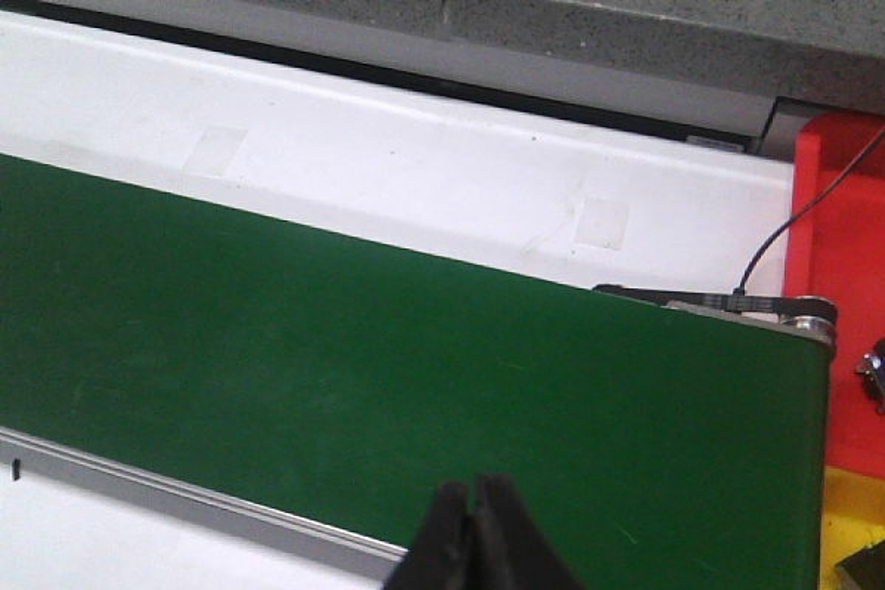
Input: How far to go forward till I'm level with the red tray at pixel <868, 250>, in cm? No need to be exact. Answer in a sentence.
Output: In the gripper's forward direction, the gap from the tips to the red tray at pixel <868, 250> measures 34 centimeters.
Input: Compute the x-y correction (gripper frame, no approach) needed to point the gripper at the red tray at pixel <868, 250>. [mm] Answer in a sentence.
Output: The sideways and vertical offset from the gripper's axis to the red tray at pixel <868, 250> is 245 millimeters right and 36 millimeters down.
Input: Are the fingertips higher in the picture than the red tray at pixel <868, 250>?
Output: No.
